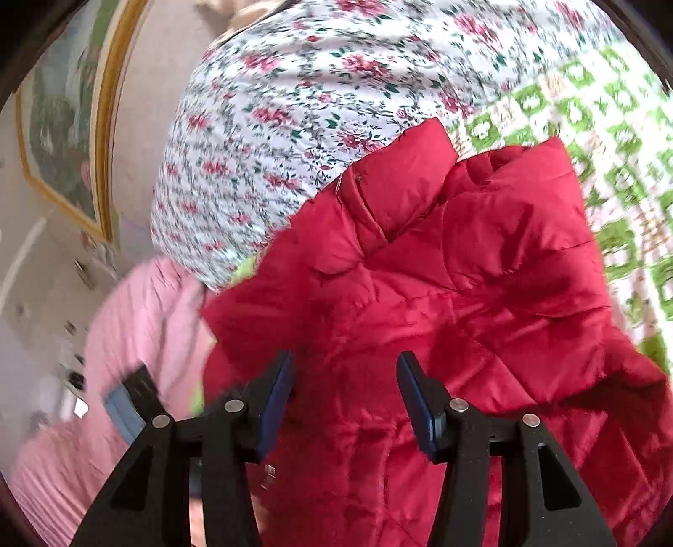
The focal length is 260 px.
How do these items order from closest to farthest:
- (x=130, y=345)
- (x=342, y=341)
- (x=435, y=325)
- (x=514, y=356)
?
(x=514, y=356)
(x=435, y=325)
(x=342, y=341)
(x=130, y=345)

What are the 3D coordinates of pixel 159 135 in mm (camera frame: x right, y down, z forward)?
(-569, -476, 551)

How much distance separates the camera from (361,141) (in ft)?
1.036

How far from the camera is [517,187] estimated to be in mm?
129

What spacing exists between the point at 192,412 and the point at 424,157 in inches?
32.78

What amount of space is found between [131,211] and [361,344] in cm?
124.8

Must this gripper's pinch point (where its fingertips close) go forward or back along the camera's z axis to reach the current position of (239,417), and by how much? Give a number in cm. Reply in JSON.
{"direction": "back", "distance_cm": 6.2}

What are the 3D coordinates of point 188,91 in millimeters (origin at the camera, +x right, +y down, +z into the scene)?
(-248, -318, 272)

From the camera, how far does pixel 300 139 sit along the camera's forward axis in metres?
0.323

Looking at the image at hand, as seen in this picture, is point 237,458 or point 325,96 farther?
point 325,96

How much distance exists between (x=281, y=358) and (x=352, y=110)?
1.026ft

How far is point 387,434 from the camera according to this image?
180 millimetres

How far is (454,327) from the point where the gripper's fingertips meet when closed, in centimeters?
9.9

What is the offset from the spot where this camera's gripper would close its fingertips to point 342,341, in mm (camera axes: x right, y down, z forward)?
(0, 13, 103)

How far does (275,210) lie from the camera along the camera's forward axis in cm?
45.0

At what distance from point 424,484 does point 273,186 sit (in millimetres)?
441

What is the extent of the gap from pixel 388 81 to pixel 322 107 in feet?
0.303

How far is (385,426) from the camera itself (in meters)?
0.186

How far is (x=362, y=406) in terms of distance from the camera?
18.6 cm

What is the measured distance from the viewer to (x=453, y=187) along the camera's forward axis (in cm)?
22.9

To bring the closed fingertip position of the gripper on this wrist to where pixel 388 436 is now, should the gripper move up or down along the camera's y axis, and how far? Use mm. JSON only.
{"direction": "down", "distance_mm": 81}

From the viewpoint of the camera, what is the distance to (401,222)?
26.7 cm

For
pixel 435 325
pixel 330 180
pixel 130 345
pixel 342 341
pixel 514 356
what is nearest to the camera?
pixel 514 356

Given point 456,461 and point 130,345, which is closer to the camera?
point 456,461

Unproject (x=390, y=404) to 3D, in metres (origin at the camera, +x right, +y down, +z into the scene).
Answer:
(0.035, 0.082, 0.168)

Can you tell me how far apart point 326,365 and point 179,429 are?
17.8 centimetres

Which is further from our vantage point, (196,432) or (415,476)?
(415,476)
